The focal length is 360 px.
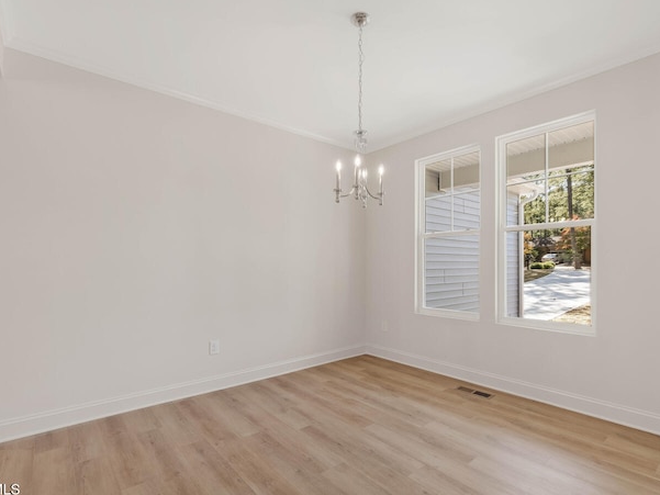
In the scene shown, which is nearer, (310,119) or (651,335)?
(651,335)

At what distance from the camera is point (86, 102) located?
113 inches

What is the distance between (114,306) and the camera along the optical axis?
116 inches

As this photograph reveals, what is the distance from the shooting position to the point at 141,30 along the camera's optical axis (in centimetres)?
249

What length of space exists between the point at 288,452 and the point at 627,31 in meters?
3.69

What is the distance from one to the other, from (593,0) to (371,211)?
3068 millimetres

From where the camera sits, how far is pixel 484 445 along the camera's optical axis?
243 cm

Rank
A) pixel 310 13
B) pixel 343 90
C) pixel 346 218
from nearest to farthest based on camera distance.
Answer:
pixel 310 13 → pixel 343 90 → pixel 346 218

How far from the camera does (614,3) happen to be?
222 centimetres

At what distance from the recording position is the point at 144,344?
3.10 metres

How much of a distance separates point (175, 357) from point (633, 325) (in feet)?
12.4

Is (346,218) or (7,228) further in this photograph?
(346,218)

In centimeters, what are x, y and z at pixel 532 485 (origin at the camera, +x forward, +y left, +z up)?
(200, -114, -134)

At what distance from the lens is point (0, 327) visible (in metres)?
2.51

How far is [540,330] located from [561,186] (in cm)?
132

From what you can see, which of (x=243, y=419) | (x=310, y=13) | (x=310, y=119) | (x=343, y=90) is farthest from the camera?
(x=310, y=119)

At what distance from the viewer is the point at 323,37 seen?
2.58 meters

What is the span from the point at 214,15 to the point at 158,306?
234 centimetres

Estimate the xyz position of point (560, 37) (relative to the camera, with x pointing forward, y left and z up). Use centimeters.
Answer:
(257, -166, 151)

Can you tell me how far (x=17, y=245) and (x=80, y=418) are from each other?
1400 mm

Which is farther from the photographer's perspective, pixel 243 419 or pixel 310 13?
pixel 243 419

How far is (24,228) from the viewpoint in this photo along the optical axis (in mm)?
2614

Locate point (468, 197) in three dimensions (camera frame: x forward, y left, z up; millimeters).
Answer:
(3994, -1551, 565)
